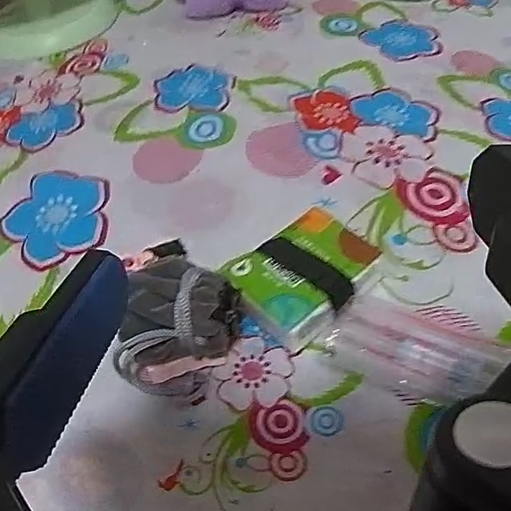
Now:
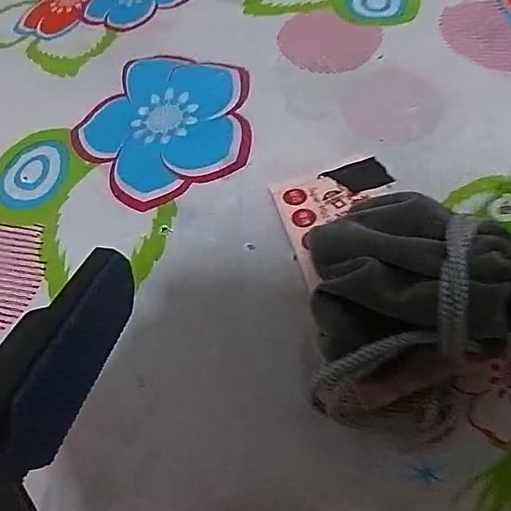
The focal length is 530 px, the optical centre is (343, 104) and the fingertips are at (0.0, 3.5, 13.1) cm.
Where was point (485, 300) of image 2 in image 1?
[198, 312]
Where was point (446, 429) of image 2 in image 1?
[199, 398]
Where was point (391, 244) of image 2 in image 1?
[155, 282]
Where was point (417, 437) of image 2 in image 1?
[182, 401]
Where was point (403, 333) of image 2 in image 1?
[158, 329]
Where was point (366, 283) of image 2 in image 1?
[141, 302]
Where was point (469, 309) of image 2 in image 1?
[191, 317]
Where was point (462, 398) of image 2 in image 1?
[213, 381]
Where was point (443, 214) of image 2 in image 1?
[186, 267]
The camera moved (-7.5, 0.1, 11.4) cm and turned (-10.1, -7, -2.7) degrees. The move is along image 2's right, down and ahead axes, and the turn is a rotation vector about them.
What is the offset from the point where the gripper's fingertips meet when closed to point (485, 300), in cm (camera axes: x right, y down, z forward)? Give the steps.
In image 1: (198, 312)
Lens distortion: too large to triangulate
Estimated depth ~ 12.1 cm
Right of the camera ~ 3.5 cm
Down from the camera ~ 4.8 cm
Offset = (right, down, depth) - fingertips = (3.5, 4.8, 12.1) - (0.0, 3.5, 13.1) = (3.5, 1.3, -1.0) cm
Between the fingers? maybe
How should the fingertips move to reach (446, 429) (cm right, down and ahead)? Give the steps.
In image 1: (199, 398)
Lens distortion: too large to triangulate
Estimated depth ~ 13.3 cm
Right of the camera ~ 3.0 cm
Down from the camera ~ 9.6 cm
Offset = (right, down, depth) - fingertips = (3.0, 9.6, 13.3) - (0.0, 3.5, 13.1) = (3.0, 6.1, 0.2) cm
Between the fingers? no
